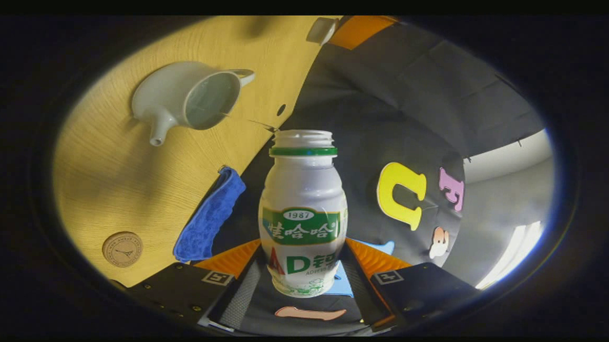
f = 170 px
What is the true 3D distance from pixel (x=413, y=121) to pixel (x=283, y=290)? Roughly 0.919 m.
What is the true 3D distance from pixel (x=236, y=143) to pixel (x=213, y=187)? Roughly 0.109 m.
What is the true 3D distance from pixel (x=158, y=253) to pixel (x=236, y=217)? Roughly 0.276 m.
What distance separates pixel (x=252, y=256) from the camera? Roughly 0.101 m.
